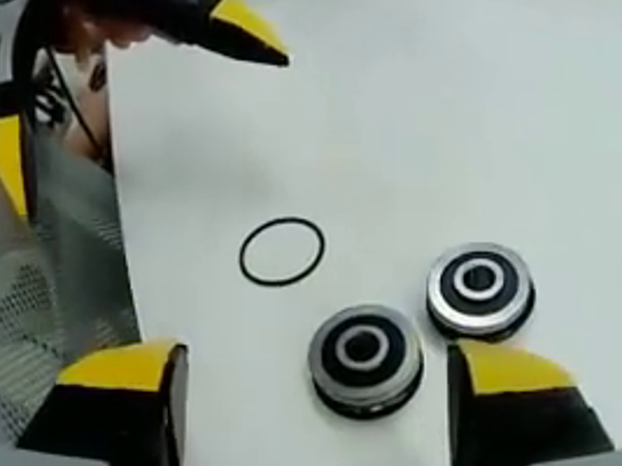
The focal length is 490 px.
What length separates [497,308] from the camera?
0.176m

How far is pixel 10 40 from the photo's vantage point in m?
0.198

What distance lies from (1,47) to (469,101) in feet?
0.897

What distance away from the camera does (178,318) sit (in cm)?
23.3

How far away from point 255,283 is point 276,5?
1.175 ft

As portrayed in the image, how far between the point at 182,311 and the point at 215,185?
0.091 meters

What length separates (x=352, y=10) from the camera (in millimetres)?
425

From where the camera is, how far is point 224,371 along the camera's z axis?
0.208 meters

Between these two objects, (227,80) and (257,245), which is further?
(227,80)

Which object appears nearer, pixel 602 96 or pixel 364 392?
pixel 364 392

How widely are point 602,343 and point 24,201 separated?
0.776 feet

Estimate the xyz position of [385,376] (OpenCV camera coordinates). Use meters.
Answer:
(0.026, 0.052, 0.172)

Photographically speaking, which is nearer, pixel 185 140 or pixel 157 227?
pixel 157 227

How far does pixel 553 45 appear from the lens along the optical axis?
0.311 meters

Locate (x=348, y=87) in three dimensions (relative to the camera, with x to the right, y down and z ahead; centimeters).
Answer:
(2.7, -10.2, 33.7)

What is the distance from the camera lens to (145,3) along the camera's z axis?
9.27 inches

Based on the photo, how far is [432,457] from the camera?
0.163m

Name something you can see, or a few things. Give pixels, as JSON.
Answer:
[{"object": "loose black rubber ring", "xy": [283, 252]}]
